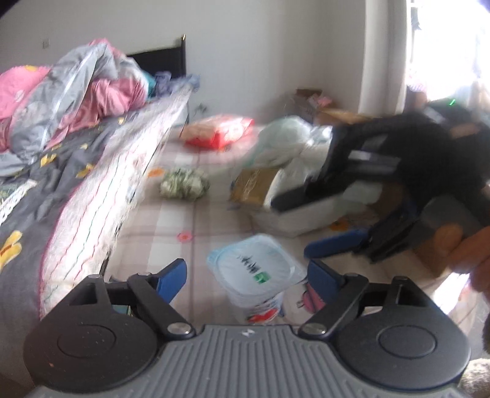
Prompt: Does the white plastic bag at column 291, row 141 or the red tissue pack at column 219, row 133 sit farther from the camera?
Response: That's the red tissue pack.

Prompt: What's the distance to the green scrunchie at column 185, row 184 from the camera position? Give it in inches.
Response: Close to 13.6 inches.

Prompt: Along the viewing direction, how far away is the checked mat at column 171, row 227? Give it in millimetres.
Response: The checked mat at column 171, row 227 sits about 304 millimetres away.

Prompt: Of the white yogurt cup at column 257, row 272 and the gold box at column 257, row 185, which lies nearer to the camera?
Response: The nearer one is the white yogurt cup.

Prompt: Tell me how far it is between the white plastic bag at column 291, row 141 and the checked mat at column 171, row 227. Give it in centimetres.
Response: About 21.2 centimetres.

